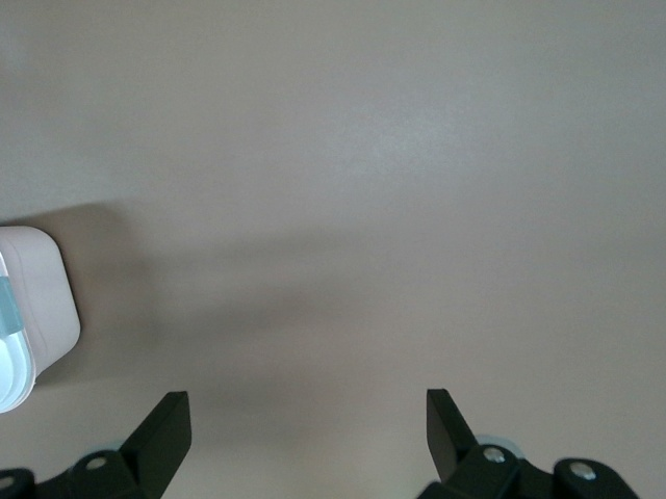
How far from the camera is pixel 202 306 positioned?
1.949 ft

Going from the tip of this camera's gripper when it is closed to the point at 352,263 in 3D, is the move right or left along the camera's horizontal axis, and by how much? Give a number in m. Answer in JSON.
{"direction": "right", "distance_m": 0.035}

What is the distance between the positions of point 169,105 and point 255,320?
12.79 inches

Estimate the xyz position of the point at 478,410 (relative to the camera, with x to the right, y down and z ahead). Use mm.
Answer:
(219, 244, 615)

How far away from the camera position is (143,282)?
0.59m

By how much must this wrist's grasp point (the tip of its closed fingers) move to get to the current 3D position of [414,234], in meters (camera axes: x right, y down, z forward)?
(0.123, -0.083, 0.407)

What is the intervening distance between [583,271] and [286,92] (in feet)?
1.60

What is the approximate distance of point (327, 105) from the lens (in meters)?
0.54

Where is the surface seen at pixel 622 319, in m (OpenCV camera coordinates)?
(0.422, 0.101, 0.585)

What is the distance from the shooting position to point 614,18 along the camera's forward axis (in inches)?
20.32

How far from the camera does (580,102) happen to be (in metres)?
0.54

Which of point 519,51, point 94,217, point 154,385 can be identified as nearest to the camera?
point 519,51

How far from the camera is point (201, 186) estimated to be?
22.20 inches

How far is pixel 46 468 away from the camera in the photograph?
646 mm

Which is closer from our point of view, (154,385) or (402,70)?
(402,70)

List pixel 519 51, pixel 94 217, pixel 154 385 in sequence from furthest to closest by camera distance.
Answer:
pixel 154 385, pixel 94 217, pixel 519 51

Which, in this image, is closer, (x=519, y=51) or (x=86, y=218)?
(x=519, y=51)

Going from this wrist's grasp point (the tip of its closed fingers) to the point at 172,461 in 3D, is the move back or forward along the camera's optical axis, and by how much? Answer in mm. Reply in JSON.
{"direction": "back", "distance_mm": 32}

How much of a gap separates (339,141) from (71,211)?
0.40 metres

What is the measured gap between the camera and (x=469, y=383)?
1.992 feet

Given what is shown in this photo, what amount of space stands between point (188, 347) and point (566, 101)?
2.096 ft

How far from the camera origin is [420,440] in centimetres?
62.6

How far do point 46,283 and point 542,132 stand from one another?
27.19 inches

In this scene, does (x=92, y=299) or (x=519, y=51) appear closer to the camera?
(x=519, y=51)

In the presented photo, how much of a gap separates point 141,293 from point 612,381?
718 mm

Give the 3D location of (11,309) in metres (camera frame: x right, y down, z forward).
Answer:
(-0.369, 0.066, 0.455)

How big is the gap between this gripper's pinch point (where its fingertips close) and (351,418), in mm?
501
